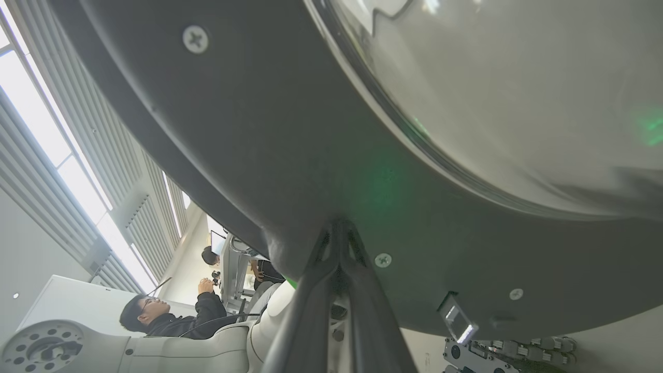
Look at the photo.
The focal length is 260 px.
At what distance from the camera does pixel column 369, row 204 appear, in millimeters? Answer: 98
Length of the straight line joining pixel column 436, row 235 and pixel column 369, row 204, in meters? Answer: 0.034
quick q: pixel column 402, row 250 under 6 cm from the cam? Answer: nope
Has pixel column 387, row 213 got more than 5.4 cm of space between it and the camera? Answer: yep
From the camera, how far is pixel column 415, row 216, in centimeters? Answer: 10.1
